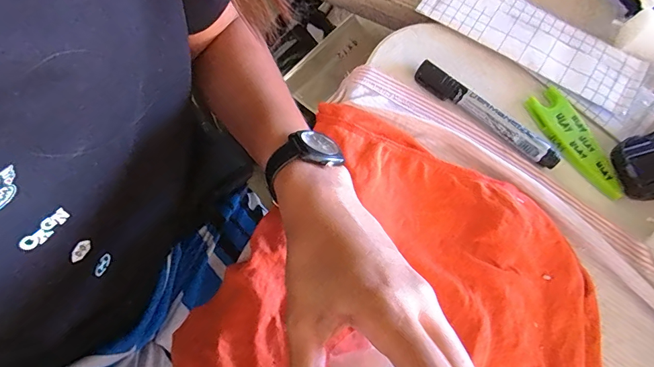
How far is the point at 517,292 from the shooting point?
0.940 feet

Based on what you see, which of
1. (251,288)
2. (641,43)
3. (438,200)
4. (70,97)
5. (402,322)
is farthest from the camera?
(641,43)

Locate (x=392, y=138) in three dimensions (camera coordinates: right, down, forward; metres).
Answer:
(0.053, -0.037, 0.318)

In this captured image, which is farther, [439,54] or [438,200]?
[439,54]

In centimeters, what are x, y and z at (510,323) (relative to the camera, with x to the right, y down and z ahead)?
(13.0, 9.9, 27.8)

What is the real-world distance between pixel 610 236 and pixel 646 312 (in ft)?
0.20

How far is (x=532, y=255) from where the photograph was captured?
0.961 ft

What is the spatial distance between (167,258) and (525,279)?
13.10 inches

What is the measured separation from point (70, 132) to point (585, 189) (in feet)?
1.21

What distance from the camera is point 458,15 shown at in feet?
1.18

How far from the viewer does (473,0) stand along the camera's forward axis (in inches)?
14.29

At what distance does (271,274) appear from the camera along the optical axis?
0.921ft

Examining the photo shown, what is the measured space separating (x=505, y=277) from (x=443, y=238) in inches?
2.01

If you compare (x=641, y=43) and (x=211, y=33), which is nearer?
(x=211, y=33)

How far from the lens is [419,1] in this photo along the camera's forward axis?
37.4 centimetres

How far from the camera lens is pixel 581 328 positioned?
0.28 m

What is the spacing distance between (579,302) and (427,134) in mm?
166

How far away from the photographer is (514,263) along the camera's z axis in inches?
11.43

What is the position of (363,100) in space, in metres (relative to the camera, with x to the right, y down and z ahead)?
(0.031, -0.070, 0.332)

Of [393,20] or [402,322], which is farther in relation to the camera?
[393,20]

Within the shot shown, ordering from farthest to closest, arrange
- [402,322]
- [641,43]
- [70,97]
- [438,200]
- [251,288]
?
[641,43], [438,200], [251,288], [70,97], [402,322]

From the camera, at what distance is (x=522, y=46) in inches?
13.83

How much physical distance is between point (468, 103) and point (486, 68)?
5.0 cm
